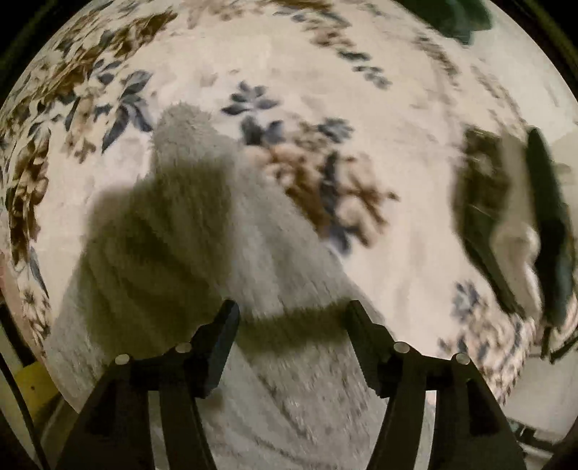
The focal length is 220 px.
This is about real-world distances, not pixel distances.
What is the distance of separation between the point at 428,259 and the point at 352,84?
0.743ft

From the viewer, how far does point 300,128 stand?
19.0 centimetres

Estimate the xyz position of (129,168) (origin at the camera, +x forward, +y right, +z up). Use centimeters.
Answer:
(15.2, -14.5, 6.9)

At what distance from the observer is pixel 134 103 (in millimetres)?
153

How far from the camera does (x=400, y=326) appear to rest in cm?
20.1

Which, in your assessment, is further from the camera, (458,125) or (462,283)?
(458,125)

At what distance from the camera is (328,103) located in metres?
0.200

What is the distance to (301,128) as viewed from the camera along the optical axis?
0.625ft

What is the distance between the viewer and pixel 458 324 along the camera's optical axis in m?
0.224

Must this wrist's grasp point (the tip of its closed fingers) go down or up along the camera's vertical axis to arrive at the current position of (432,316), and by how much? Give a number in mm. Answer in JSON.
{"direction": "down", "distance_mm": 50}

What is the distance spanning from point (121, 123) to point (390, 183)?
288 millimetres

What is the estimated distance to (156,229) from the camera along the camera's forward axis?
0.151m

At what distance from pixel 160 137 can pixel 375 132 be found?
22.0 centimetres

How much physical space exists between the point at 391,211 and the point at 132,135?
10.65 inches

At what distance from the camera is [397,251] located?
0.204 m

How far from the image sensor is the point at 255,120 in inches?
7.16

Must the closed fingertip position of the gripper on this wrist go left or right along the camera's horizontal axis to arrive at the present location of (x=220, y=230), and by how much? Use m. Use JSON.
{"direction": "left", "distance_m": 0.050}

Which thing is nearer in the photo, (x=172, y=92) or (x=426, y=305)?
(x=172, y=92)

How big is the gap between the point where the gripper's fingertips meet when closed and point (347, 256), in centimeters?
8.2

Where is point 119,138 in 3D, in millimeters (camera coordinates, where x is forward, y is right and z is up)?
(150, -169, 105)

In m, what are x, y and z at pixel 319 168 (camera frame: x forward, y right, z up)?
(0.191, 0.027, 0.069)

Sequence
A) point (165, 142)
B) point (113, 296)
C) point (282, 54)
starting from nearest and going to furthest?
point (113, 296) < point (165, 142) < point (282, 54)

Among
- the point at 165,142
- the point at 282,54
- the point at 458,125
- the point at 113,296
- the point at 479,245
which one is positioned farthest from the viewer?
the point at 458,125

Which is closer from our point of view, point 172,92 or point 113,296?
point 113,296

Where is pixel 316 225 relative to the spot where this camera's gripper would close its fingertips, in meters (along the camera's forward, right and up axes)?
(0.056, 0.023, 0.051)

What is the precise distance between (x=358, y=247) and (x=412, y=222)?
7.6 cm

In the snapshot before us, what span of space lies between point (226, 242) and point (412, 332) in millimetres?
211
